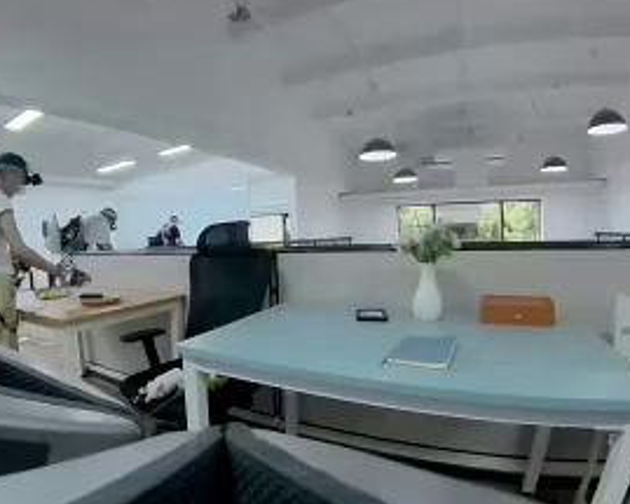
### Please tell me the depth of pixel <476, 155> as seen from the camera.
6.55 meters

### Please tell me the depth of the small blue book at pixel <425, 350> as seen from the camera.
0.90 meters

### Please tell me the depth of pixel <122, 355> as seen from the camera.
2.08 meters

